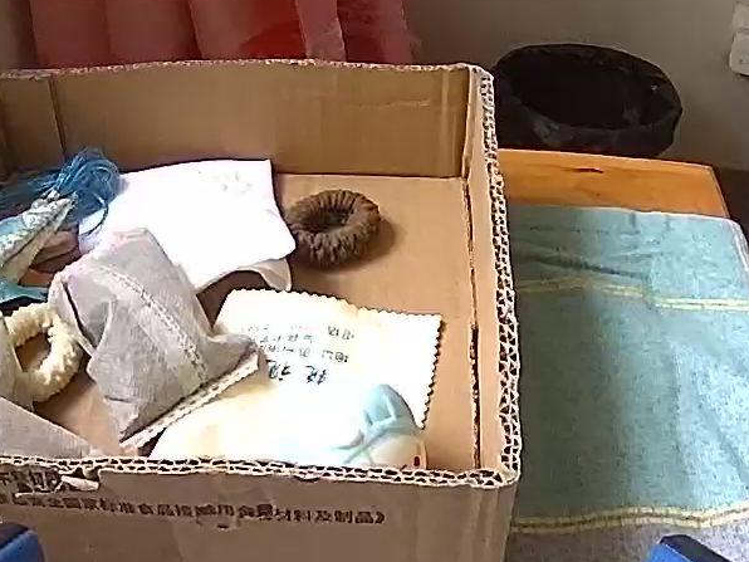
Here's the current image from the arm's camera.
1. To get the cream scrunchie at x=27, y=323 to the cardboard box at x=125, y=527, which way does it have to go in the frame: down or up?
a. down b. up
a.
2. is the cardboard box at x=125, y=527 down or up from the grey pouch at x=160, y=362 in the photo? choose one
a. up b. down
b.
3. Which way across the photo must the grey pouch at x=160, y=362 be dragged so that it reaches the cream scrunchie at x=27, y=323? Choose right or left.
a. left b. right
a.
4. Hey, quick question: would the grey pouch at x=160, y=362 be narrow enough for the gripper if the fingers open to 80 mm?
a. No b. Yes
b.
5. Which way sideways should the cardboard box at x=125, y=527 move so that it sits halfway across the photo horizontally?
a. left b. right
b.
